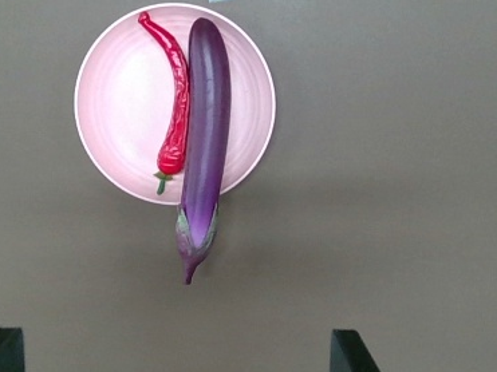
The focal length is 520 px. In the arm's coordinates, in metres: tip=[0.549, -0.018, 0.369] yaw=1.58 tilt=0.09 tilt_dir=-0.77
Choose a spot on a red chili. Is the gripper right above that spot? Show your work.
Red chili: pixel (173, 151)
Where the gripper would land: (222, 160)
Offset right in the picture ~ -0.049 m
Offset up in the picture ~ 0.004 m
Picture right, in the arm's axes = (cos(yaw), sin(yaw)) = (cos(1.58), sin(1.58)) = (-0.009, 1.000)
Picture up, in the arm's axes = (-sin(yaw), cos(yaw)) = (-1.000, -0.009)
Move = offset right * picture right + offset up * picture up = -0.049 * (-0.009, 1.000) + 0.004 * (-1.000, -0.009) = (-0.004, -0.049) m
Goal = tip + move = (0.549, -0.018) + (-0.004, -0.049) = (0.545, -0.067) m
Distance to move = sqrt((-0.004)**2 + (-0.049)**2) = 0.049 m
Lined up (within 0.02 m)? 0.049 >= 0.02, so no
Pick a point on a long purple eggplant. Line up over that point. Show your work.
Long purple eggplant: pixel (209, 55)
Where the gripper would land: (222, 160)
Offset right in the picture ~ -0.010 m
Offset up in the picture ~ 0.096 m
Picture right, in the arm's axes = (cos(yaw), sin(yaw)) = (cos(1.58), sin(1.58)) = (-0.009, 1.000)
Picture up, in the arm's axes = (-sin(yaw), cos(yaw)) = (-1.000, -0.009)
Move = offset right * picture right + offset up * picture up = -0.010 * (-0.009, 1.000) + 0.096 * (-1.000, -0.009) = (-0.096, -0.011) m
Goal = tip + move = (0.549, -0.018) + (-0.096, -0.011) = (0.453, -0.029) m
Distance to move = sqrt((-0.096)**2 + (-0.011)**2) = 0.097 m
Already lined up (within 0.02 m)? 0.097 >= 0.02, so no
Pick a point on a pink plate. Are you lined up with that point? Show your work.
Pink plate: pixel (125, 86)
Where the gripper would land: (222, 160)
Offset right in the picture ~ -0.098 m
Offset up in the picture ~ 0.068 m
Picture right, in the arm's axes = (cos(yaw), sin(yaw)) = (cos(1.58), sin(1.58)) = (-0.009, 1.000)
Picture up, in the arm's axes = (-sin(yaw), cos(yaw)) = (-1.000, -0.009)
Move = offset right * picture right + offset up * picture up = -0.098 * (-0.009, 1.000) + 0.068 * (-1.000, -0.009) = (-0.067, -0.099) m
Goal = tip + move = (0.549, -0.018) + (-0.067, -0.099) = (0.482, -0.117) m
Distance to move = sqrt((-0.067)**2 + (-0.099)**2) = 0.120 m
Lined up (within 0.02 m)? 0.120 >= 0.02, so no
